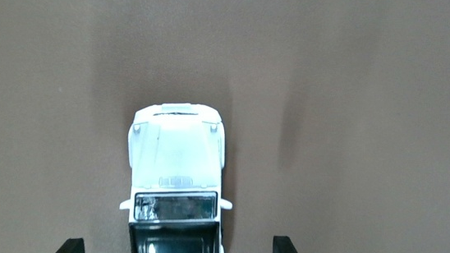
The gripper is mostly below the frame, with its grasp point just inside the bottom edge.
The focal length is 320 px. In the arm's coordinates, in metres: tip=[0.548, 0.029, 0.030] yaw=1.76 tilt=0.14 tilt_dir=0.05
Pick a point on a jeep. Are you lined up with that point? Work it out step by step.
Jeep: pixel (175, 204)
Where the gripper would land: (180, 244)
Error right in the image ≈ -0.001 m
Error up in the image ≈ 0.026 m
Image right, in the arm's axes = (cos(yaw), sin(yaw)) = (cos(1.76), sin(1.76)) = (-0.188, 0.982)
Image up, in the arm's axes = (-sin(yaw), cos(yaw)) = (-0.982, -0.188)
Move = error right × image right + error up × image up = -0.001 × (-0.188, 0.982) + 0.026 × (-0.982, -0.188) = (-0.025, -0.006) m
Target = tip + move = (0.548, 0.029) + (-0.025, -0.006) = (0.523, 0.023) m
Distance to move = √((-0.025)² + (-0.006)²) = 0.026 m
Lined up (within 0.02 m)? 0.026 ≥ 0.02, so no
